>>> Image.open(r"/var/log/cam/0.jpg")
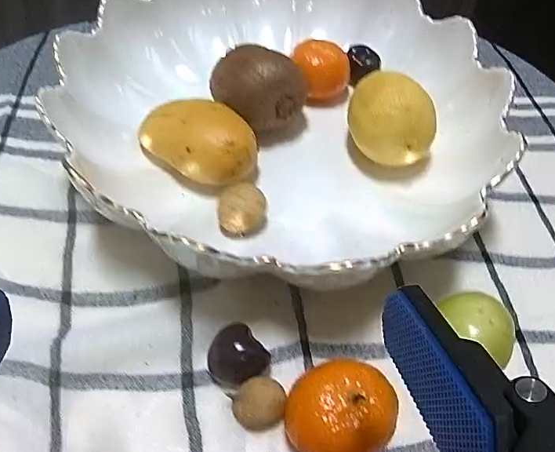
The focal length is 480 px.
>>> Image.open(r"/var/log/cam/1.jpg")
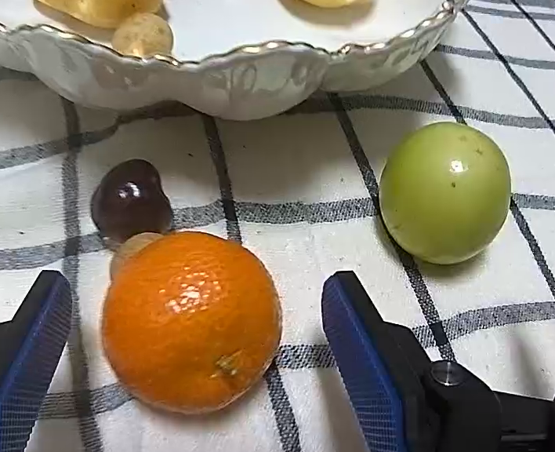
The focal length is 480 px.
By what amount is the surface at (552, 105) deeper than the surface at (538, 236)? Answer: approximately 53 millimetres
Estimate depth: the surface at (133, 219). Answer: approximately 143 millimetres
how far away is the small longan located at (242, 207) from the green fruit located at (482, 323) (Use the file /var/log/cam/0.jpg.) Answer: approximately 131 millimetres
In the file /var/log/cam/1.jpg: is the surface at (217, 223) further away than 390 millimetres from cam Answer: no
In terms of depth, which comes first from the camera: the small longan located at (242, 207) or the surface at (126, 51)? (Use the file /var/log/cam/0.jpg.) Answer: the small longan located at (242, 207)
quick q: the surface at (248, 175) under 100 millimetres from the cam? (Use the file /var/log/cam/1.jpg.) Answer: no
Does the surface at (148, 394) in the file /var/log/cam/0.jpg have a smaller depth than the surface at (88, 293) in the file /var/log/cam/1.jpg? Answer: no
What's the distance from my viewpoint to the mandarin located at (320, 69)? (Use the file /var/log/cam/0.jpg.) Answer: approximately 310 millimetres
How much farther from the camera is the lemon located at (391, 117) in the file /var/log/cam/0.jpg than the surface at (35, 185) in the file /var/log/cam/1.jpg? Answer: 103 millimetres
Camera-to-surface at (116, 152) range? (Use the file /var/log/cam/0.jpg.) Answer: approximately 270 millimetres
